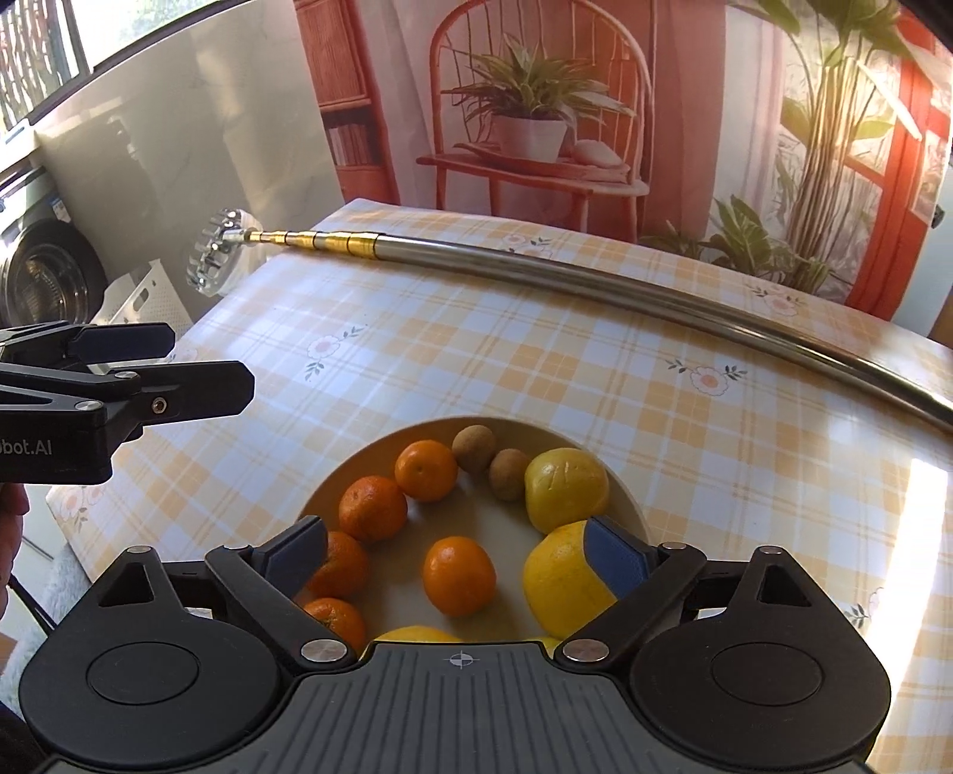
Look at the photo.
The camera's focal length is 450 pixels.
Prompt: To pick up the small orange at x=372, y=509, how wide is it across?
[A] 2 cm
[B] 7 cm
[C] 4 cm
[D] 1 cm
Response: C

Prompt: Give me the direct distance from the small orange at x=372, y=509 to the yellow fruit at x=567, y=484.
[A] 10 cm
[B] 25 cm
[C] 40 cm
[D] 16 cm
Response: A

Prompt: Tell me how far into the scene the small orange at x=372, y=509 sits, measured from the camera.
[A] 11 cm
[B] 23 cm
[C] 49 cm
[D] 5 cm
Response: B

